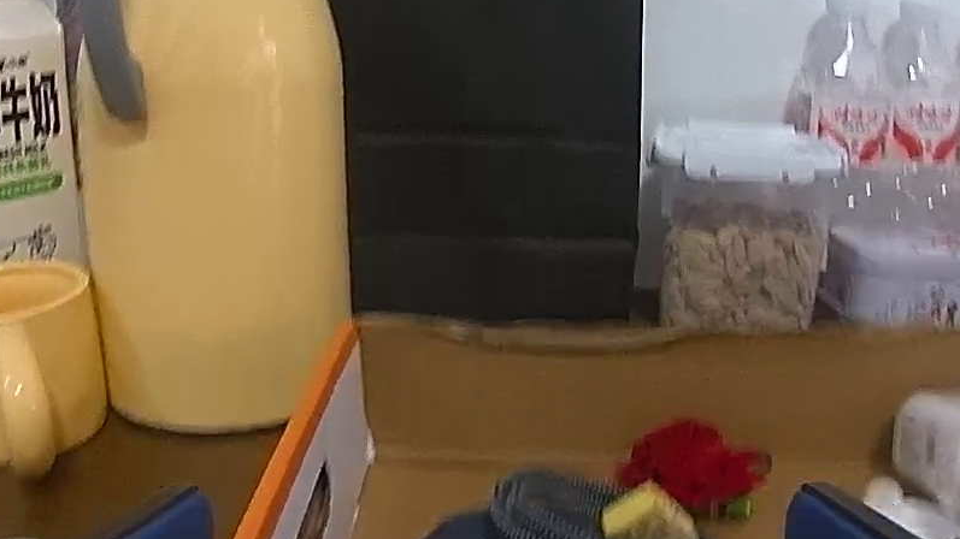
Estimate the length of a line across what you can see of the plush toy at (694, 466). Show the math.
Real size ≈ 5.2 cm
Edges: (635, 443), (753, 489)
Size in the image = √((753 - 635)² + (489 - 443)²) = 127 px
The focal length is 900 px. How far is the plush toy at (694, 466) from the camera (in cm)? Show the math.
Distance = focal length × real size / size in the image = 900 × 5.2 / 127 = 36.9 cm
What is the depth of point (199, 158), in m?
0.390
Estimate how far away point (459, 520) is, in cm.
30.6
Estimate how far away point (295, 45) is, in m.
0.409
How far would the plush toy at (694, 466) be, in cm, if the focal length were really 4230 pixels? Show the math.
Distance = focal length × real size / size in the image = 4230 × 5.2 / 127 = 173.2 cm
